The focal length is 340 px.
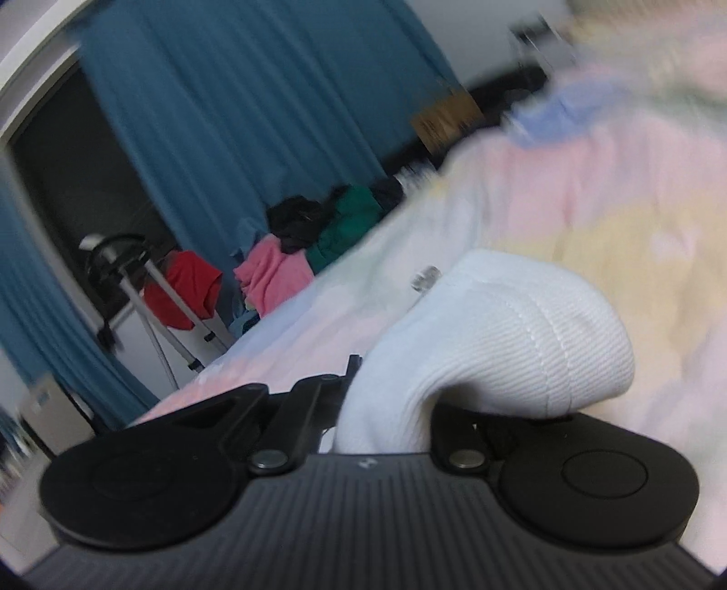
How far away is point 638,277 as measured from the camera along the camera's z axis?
20.6cm

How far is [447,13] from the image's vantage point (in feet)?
3.79

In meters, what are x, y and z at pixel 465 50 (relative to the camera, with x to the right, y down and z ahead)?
(0.454, -1.123, 1.270)

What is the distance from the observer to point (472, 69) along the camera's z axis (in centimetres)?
133.2

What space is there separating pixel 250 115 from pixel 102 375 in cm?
165.8

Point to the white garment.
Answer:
(508, 336)

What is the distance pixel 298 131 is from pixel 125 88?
38.55 inches

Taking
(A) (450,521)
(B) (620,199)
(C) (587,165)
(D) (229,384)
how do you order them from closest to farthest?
1. (A) (450,521)
2. (B) (620,199)
3. (C) (587,165)
4. (D) (229,384)

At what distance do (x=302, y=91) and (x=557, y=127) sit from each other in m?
1.25

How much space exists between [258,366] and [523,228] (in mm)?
369

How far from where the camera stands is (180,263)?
1.20 metres

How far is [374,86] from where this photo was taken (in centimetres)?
138.4

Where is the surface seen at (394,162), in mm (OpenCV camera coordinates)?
(117, -579, 1503)

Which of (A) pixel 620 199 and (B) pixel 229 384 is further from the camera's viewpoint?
(B) pixel 229 384

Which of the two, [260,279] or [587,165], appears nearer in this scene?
[587,165]

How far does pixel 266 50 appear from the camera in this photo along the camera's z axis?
49.05 inches

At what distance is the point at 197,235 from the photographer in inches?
56.39

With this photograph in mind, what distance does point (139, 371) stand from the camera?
5.246 feet
